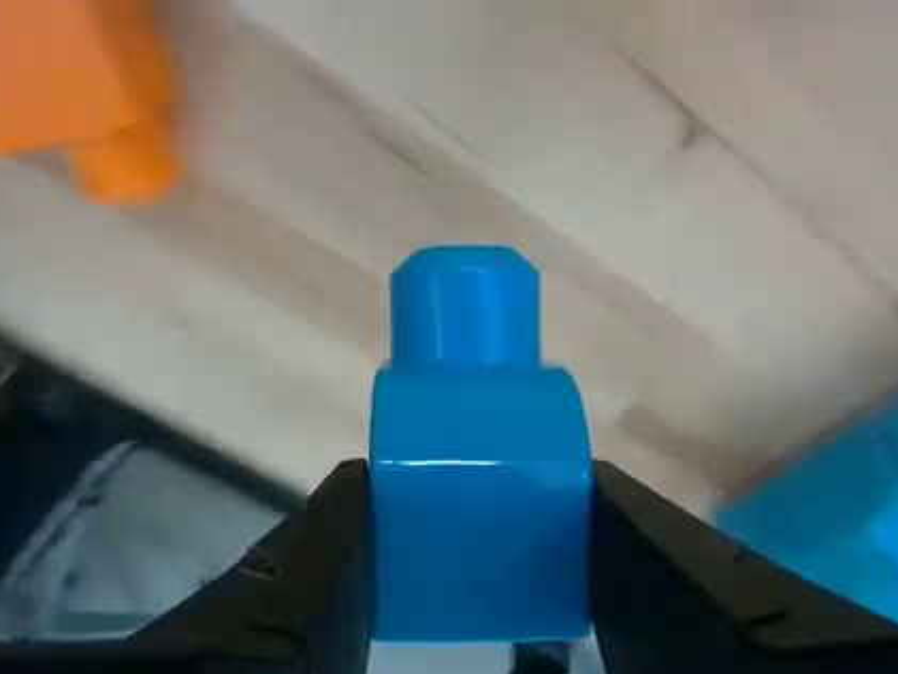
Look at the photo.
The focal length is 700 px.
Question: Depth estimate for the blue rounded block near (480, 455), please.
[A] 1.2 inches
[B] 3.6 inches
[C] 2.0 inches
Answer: [B]

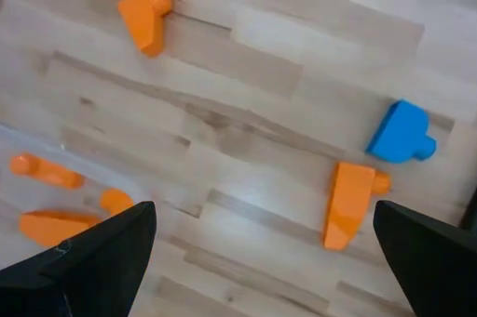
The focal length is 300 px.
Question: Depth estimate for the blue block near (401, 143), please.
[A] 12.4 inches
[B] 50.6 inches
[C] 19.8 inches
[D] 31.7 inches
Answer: [A]

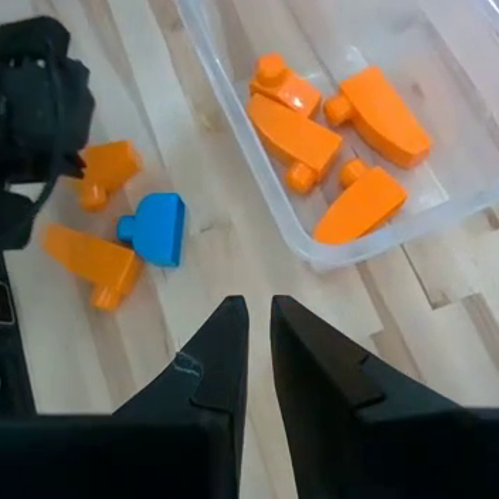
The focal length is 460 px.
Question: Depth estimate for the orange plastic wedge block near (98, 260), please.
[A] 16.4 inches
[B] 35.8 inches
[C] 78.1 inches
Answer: [A]

